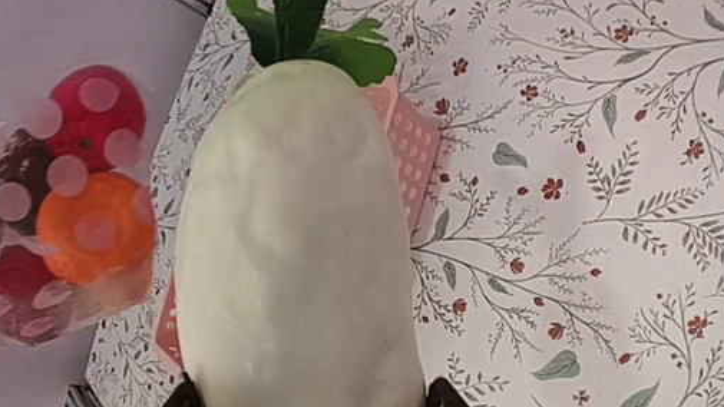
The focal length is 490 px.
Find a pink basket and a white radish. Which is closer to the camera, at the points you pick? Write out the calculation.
Pink basket: pixel (413, 133), depth ≈ 36.5 cm
White radish: pixel (296, 321), depth ≈ 8.7 cm
Compare the depths: 8.7 < 36.5
Answer: white radish
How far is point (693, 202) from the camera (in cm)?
24.5
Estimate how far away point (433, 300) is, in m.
0.358
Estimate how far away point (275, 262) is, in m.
0.091
